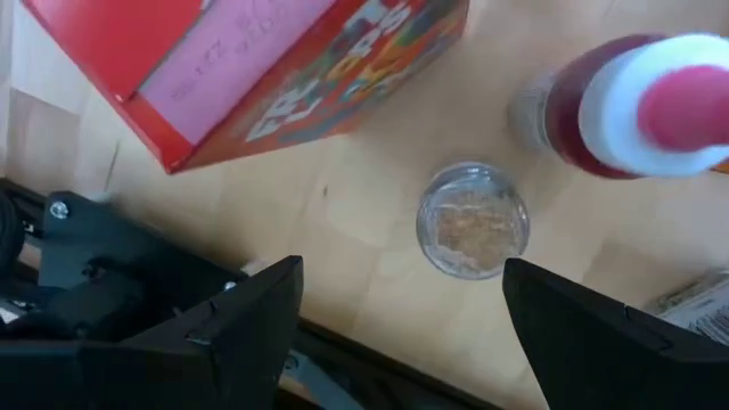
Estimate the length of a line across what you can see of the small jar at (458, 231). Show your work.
Actual size ≈ 3.9 cm
Opposite edges: (428, 259), (511, 185)
Size in the image = √((511 - 428)² + (259 - 185)²) = 111 px
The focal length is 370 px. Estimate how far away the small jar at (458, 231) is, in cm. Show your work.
Distance = focal length × actual size / size in the image = 370 × 3.9 / 111 = 13.0 cm
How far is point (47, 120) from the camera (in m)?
0.21
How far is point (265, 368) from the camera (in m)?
0.08
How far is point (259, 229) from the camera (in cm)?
20.4
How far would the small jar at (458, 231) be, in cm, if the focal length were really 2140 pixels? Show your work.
Distance = focal length × actual size / size in the image = 2140 × 3.9 / 111 = 75.2 cm
